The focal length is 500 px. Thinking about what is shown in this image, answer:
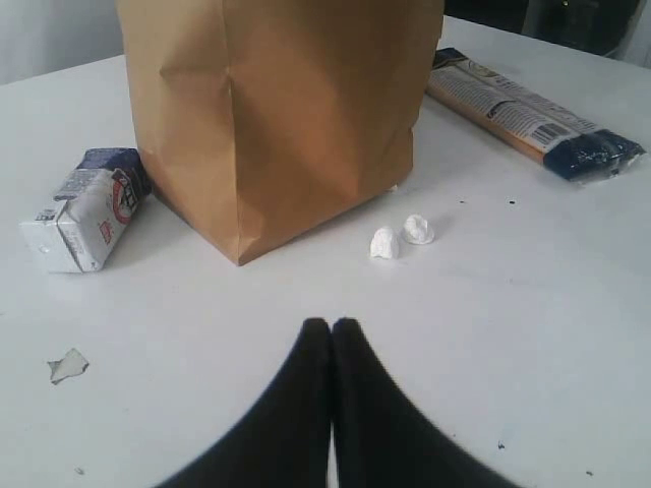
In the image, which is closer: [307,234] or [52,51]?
[307,234]

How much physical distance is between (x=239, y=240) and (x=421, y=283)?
13.4 centimetres

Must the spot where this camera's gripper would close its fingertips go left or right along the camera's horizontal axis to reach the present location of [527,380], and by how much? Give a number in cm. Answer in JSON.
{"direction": "right", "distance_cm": 11.6}

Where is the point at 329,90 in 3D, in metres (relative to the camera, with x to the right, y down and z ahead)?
(0.003, -0.084, 0.320)

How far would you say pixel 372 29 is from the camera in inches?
12.42

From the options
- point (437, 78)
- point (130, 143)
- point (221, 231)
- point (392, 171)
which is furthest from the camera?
point (437, 78)

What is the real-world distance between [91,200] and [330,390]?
313mm

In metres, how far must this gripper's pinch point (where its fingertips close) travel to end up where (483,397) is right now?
0.20

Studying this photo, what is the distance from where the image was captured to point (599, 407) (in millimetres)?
278

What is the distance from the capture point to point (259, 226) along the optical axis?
0.36 meters

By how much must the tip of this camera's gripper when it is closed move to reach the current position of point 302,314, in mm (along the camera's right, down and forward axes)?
(-16, 30, 212)

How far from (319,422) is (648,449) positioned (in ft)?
0.86

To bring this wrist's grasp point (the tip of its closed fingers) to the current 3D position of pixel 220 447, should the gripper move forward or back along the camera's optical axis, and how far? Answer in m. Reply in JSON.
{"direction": "back", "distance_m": 0.052}

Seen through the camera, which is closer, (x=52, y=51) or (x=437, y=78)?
(x=437, y=78)

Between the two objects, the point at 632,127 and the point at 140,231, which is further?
the point at 632,127

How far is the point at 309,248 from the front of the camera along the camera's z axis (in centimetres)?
38.5

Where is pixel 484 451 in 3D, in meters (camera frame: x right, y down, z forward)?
(0.082, 0.117, 0.258)

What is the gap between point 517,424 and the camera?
270mm

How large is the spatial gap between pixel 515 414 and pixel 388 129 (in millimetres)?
215

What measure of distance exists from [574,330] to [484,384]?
0.256ft

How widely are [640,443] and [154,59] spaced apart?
1.123 ft

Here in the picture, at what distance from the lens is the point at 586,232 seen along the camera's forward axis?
0.40 m

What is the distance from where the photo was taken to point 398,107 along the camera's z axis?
1.249 ft

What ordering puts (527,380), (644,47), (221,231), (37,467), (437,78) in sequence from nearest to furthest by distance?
(37,467)
(527,380)
(221,231)
(437,78)
(644,47)

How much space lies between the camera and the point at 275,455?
0.07m

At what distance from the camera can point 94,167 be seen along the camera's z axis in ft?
1.26

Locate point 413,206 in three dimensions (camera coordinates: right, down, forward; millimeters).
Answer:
(77, -13, 429)
